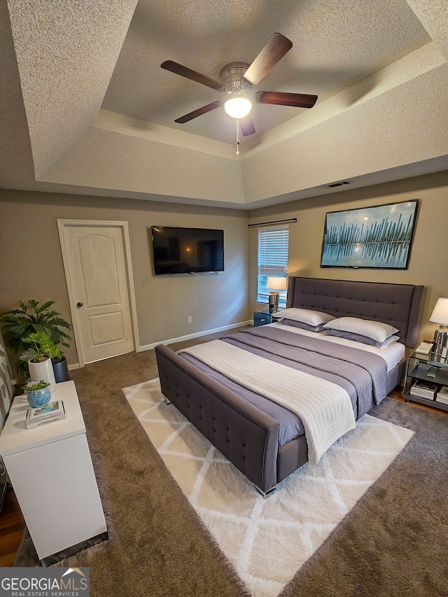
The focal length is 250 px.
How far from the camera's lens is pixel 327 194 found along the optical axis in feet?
11.8

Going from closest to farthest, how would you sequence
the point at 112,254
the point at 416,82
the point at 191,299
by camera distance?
the point at 416,82 → the point at 112,254 → the point at 191,299

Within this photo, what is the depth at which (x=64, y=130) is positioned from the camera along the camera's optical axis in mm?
2000

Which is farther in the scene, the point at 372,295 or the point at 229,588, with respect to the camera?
the point at 372,295

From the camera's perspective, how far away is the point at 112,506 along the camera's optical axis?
5.22 feet

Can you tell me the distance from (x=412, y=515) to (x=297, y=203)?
12.7 feet

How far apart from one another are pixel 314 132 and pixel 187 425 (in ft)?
10.9

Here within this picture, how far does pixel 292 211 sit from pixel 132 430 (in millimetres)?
3855

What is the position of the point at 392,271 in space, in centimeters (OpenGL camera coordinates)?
(212, 33, -309)

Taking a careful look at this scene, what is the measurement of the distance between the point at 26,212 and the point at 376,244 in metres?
4.44

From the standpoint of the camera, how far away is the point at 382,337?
8.90 ft

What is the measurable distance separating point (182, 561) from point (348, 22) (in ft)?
11.1

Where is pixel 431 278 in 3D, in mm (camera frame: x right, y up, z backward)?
(2350, 222, -2781)

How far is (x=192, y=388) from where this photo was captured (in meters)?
2.05

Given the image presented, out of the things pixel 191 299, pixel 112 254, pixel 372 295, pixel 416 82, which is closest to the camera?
pixel 416 82

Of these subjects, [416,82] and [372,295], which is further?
[372,295]

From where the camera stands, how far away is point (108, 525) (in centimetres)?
148

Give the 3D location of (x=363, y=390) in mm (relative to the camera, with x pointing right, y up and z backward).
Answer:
(1192, -788, -2096)

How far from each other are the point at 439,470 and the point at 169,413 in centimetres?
226

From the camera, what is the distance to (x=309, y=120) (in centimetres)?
272

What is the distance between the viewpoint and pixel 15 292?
3.09m

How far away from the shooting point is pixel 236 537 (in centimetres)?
139

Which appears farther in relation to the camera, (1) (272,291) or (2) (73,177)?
(1) (272,291)
